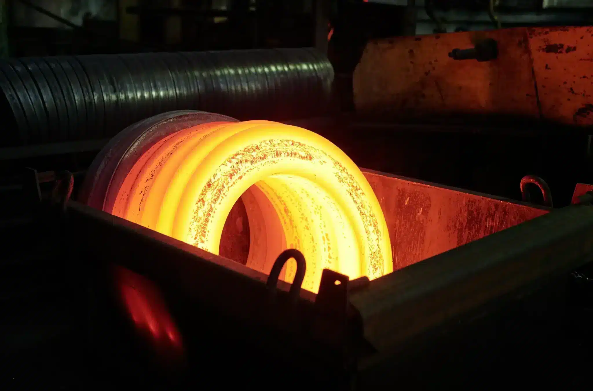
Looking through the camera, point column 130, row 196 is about 9.5 feet away.
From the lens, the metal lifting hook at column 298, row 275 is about 6.8 feet away.
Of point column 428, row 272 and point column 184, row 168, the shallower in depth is point column 428, row 272.
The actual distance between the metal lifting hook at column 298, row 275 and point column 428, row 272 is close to 1.1 feet.
